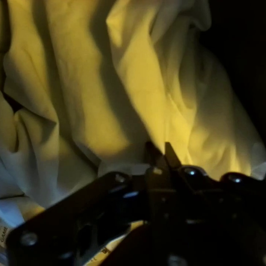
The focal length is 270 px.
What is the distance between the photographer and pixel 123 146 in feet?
0.550

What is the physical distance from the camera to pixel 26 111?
0.581 feet

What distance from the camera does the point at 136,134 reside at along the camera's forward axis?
0.549 ft

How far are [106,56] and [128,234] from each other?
11.4 centimetres

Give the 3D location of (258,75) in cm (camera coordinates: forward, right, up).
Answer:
(16.0, 7.0, 3.2)

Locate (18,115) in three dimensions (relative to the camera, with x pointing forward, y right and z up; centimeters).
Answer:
(17.8, -7.8, 1.2)

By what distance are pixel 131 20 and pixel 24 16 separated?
0.071m

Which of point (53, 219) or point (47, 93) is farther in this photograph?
point (47, 93)

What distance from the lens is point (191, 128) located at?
0.563 feet

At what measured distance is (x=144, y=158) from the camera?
0.536ft

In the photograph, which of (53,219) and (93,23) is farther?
(93,23)

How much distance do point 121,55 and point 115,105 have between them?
0.033 meters

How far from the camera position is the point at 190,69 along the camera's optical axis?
17.4cm

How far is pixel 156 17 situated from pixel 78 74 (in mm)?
57

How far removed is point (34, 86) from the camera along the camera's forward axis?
0.165 metres

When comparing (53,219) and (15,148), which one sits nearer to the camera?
(53,219)

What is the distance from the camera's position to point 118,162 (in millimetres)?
168

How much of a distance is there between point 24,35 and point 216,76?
0.125 metres

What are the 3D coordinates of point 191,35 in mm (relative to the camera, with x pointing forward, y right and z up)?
(180, 38, 63)

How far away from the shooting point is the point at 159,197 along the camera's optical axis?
0.102 meters

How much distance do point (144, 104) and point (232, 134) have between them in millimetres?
62
